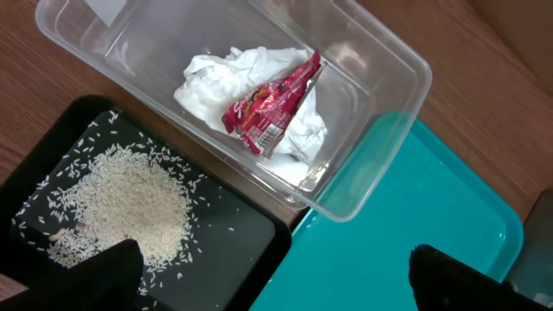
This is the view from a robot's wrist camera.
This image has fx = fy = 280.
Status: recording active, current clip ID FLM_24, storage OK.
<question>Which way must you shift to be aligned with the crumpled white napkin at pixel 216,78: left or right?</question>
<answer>left</answer>
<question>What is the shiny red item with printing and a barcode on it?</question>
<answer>It is a red wrapper, like one from a packaged snack.</answer>
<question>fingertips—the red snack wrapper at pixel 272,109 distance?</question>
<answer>8.9 inches</answer>
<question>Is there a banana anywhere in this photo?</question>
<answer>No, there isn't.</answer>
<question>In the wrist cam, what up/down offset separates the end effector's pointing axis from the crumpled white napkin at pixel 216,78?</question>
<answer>up 0.6 inches</answer>
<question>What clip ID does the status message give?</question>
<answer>FLM_24</answer>
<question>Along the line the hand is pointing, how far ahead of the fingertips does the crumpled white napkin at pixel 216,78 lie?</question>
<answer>9.3 inches</answer>
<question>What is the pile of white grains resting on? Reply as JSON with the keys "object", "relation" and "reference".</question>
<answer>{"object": "pile of white grains", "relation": "on", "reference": "black tray"}</answer>
